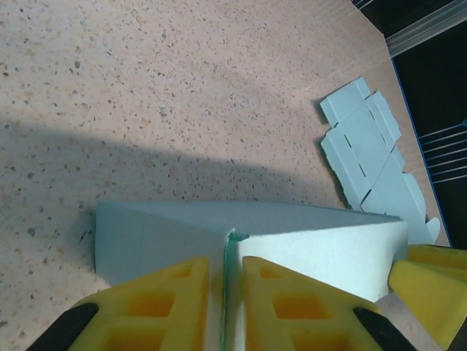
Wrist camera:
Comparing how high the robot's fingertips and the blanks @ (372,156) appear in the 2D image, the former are lower.
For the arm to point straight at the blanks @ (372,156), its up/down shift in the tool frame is 0.135 metres down.
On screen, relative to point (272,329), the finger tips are higher.
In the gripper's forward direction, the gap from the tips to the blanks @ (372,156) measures 0.355 metres.
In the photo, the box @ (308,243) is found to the right of the gripper.
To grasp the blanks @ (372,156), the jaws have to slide right.
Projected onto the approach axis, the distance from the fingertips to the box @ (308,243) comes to 0.025 metres.
